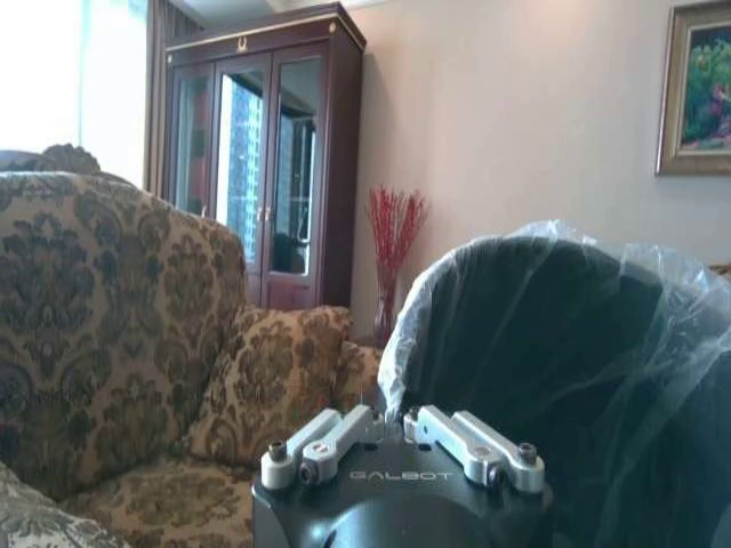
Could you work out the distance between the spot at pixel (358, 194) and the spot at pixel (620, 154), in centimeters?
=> 164.5 cm.
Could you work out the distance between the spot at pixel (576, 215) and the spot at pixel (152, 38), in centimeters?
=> 322.8 cm.
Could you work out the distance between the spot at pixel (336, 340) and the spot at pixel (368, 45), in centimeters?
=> 212.5 cm.
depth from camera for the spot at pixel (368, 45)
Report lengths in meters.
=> 2.705 m.
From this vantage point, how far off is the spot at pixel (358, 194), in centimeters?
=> 274.1 cm.
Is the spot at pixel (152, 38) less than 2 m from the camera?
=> No.
